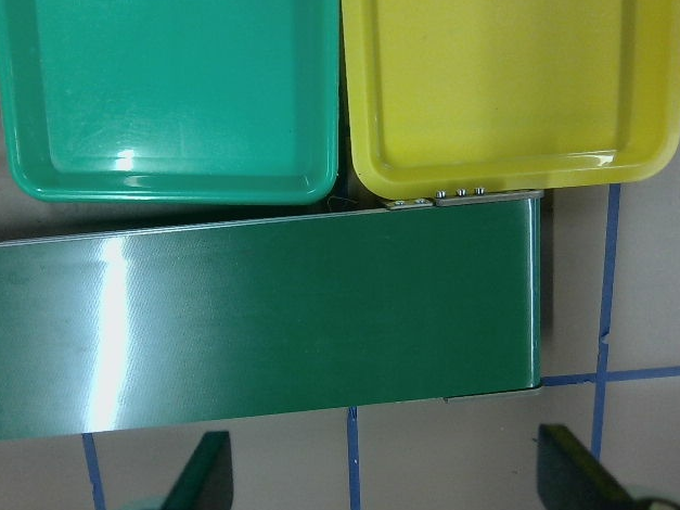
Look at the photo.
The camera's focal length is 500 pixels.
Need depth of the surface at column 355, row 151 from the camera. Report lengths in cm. approximately 38.9 centimetres
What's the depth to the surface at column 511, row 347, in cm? approximately 38.4 centimetres
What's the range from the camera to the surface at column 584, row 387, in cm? approximately 47.1 centimetres
